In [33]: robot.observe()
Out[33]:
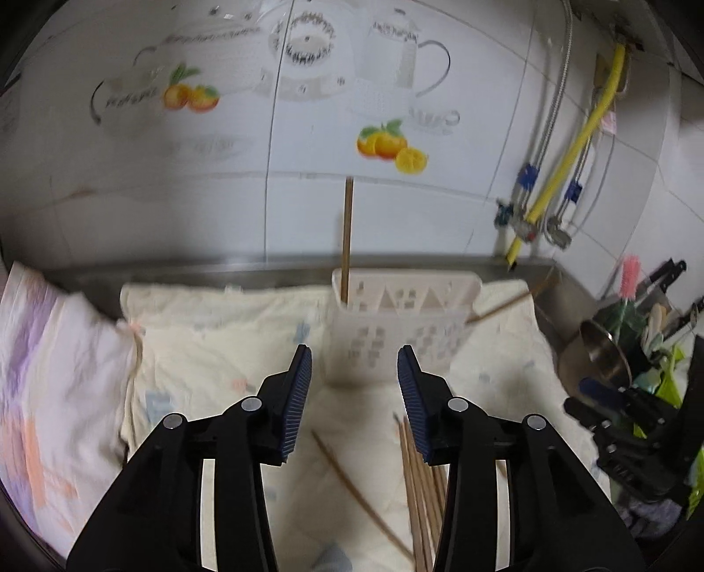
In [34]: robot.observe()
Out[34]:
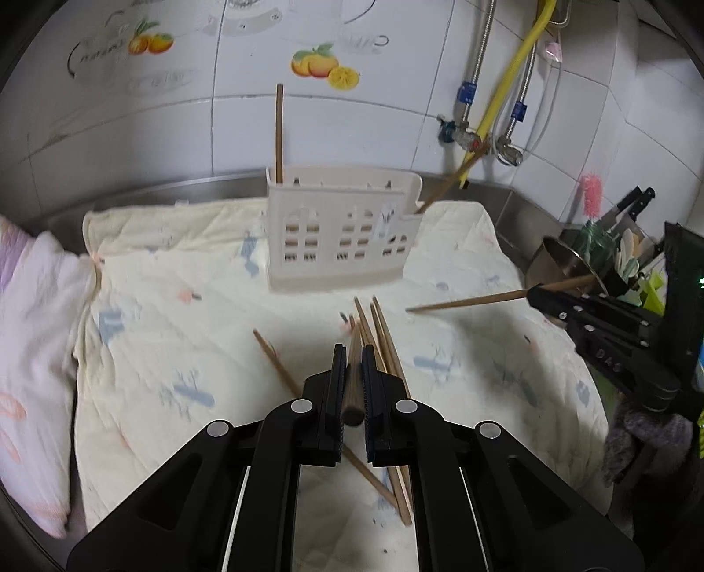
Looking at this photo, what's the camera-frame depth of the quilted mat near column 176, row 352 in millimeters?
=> 237
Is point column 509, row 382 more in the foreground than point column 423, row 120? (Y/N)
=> Y.
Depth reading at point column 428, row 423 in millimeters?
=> 65
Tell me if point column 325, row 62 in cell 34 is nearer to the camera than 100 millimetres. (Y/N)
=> N.
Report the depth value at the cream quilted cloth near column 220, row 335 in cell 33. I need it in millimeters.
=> 338
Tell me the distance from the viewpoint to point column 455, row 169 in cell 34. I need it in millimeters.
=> 489
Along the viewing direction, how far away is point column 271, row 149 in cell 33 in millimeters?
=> 265
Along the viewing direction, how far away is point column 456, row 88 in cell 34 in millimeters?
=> 358
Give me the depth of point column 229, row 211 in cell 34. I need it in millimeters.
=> 327
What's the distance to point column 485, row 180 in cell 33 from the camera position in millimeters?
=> 366
